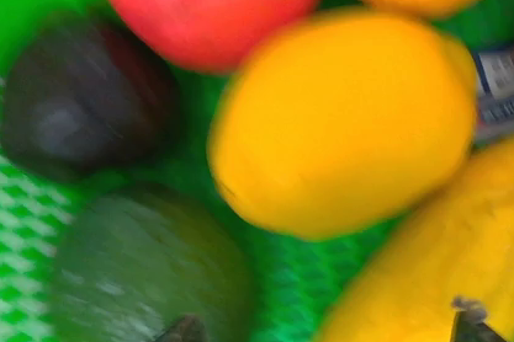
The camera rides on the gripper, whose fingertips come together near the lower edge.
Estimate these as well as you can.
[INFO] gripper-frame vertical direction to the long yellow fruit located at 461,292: down
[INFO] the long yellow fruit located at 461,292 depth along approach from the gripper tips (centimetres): 3.8
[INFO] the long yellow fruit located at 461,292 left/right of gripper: right
